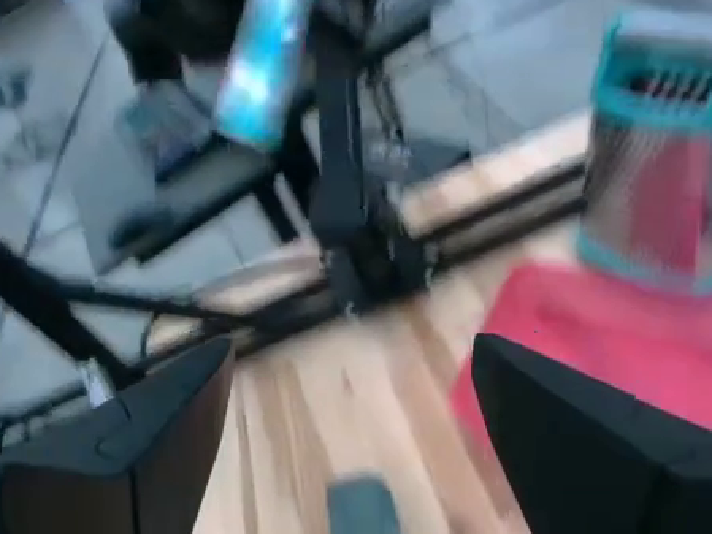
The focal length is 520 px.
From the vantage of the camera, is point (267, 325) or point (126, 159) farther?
point (126, 159)

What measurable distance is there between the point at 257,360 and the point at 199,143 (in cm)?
48.1

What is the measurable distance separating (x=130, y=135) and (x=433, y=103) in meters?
1.774

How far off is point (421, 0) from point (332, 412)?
0.726m

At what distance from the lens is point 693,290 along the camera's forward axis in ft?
1.596

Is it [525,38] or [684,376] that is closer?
[684,376]

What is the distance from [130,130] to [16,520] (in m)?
1.220

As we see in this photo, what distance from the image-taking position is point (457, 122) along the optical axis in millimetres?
2371

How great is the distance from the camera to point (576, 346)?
0.545m

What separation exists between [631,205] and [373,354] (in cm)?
30.9

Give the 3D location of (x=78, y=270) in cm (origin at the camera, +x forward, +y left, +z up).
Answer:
(253.9, 144.7, -1.7)

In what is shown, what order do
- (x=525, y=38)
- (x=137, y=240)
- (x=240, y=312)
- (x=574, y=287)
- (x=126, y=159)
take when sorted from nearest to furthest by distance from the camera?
(x=574, y=287)
(x=240, y=312)
(x=137, y=240)
(x=126, y=159)
(x=525, y=38)

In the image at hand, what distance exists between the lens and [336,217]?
22.22 inches

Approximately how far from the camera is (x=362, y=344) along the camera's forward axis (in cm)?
63.0

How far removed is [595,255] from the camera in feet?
1.931

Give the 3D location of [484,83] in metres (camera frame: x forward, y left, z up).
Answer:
(2.561, -0.616, 0.895)

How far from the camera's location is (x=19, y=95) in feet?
12.097

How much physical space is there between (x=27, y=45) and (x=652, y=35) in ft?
20.691

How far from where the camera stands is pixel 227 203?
34.02 inches

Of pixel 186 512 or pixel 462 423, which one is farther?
pixel 462 423

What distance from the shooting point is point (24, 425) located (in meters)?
0.692

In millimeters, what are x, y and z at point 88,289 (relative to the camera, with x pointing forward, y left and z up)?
(543, 298, -25)

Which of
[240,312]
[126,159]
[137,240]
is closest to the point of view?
[240,312]
